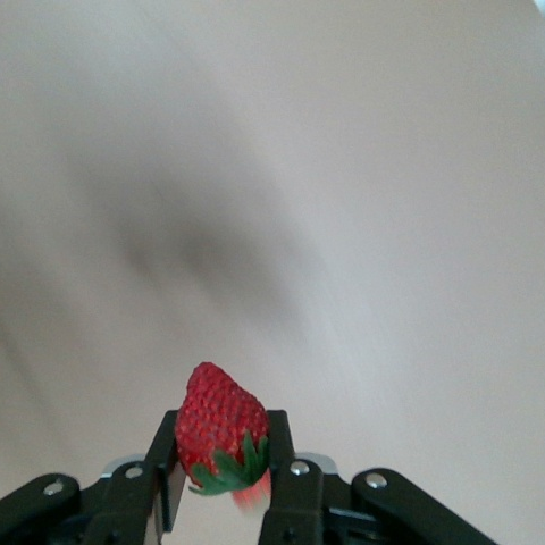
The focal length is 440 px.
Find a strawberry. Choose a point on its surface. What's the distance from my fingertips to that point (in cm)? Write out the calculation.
Where the fingertips would meet: pixel (227, 434), depth ≈ 16.4 cm
Strawberry: pixel (221, 425), depth ≈ 13.4 cm
Ahead = object depth − fingertip depth = 13.4 − 16.4 = -3.0 cm
Right of the fingertips ≈ 0.0 cm
Down from the fingertips ≈ -1.4 cm
Straight-line distance = √(ahead² + right² + down²) = √((-3.0)² + 0.0² + (-1.4)²) = 3.3 cm
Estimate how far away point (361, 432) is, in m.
0.318
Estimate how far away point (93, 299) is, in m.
0.313
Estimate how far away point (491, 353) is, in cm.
31.2
